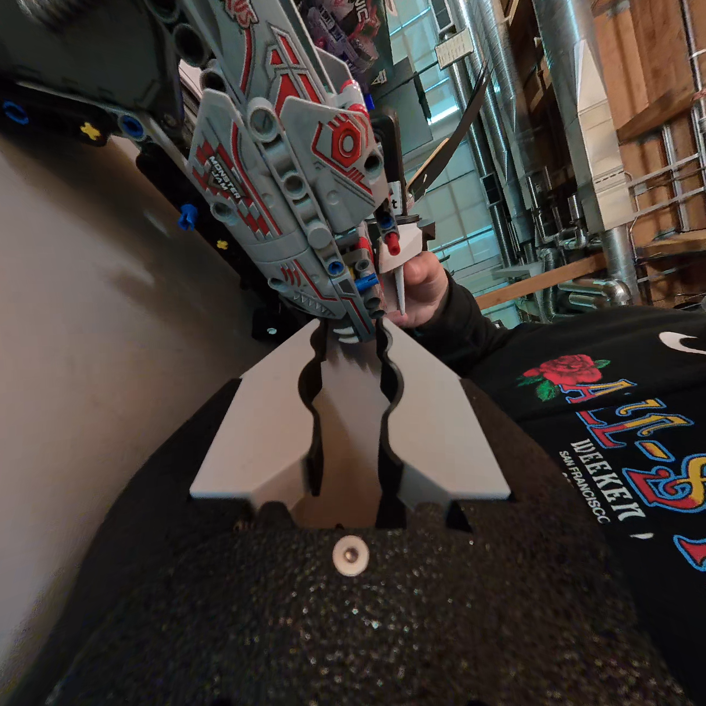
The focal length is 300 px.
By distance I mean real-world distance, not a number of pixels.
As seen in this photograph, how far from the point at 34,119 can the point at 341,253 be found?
0.312 feet

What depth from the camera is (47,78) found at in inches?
3.10

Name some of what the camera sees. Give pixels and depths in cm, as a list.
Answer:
- pale table (76, 343): 8.2 cm
- black Lego chassis (76, 114): 8.4 cm
- dark Lego box (355, 34): 30.6 cm

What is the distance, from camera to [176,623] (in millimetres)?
43

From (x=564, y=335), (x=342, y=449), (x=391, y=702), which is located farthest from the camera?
(x=564, y=335)

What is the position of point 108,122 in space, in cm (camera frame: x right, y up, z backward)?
(-7.3, 6.9, -8.9)

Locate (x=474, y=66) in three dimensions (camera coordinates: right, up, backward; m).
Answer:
(1.976, 4.666, -4.816)

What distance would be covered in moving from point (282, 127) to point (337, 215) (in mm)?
29

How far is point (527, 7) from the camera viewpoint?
3744 mm

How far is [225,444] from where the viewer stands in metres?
0.074

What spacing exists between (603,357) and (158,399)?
1.020 feet

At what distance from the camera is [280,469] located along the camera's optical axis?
6.8 centimetres

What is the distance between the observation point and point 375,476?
255 millimetres

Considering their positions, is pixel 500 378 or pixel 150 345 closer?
pixel 150 345

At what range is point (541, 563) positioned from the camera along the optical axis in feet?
0.173

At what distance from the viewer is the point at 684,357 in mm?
217

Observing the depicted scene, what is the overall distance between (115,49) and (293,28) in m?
0.046

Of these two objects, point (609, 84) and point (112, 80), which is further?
point (609, 84)
